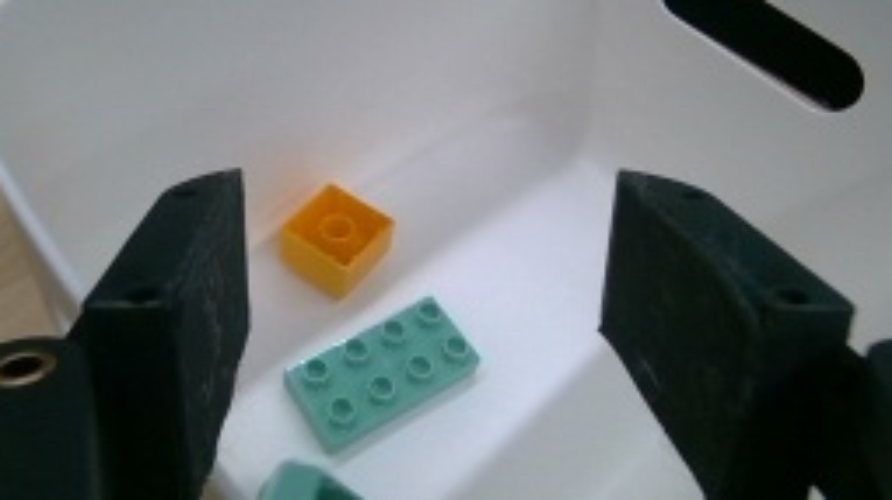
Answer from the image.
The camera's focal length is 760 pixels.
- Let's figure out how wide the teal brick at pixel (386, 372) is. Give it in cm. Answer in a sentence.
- The true width of the teal brick at pixel (386, 372) is 3.1 centimeters.
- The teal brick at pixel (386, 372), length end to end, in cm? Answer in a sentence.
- At its longest, the teal brick at pixel (386, 372) measures roughly 6.1 centimeters.
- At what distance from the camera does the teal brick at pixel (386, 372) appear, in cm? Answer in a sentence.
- Along the camera's viewing axis, the teal brick at pixel (386, 372) is 26.2 centimeters out.
